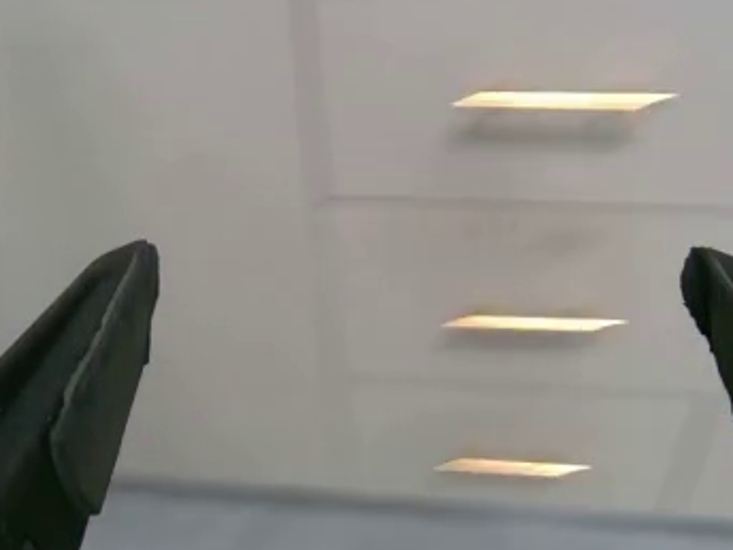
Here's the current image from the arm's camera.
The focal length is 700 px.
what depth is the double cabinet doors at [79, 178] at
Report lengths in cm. 65.1
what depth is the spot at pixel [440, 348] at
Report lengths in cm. 72.9
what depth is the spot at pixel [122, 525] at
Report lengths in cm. 97.3
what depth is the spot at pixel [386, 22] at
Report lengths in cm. 53.2
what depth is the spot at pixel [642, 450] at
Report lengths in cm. 79.2
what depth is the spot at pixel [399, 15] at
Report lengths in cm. 52.9
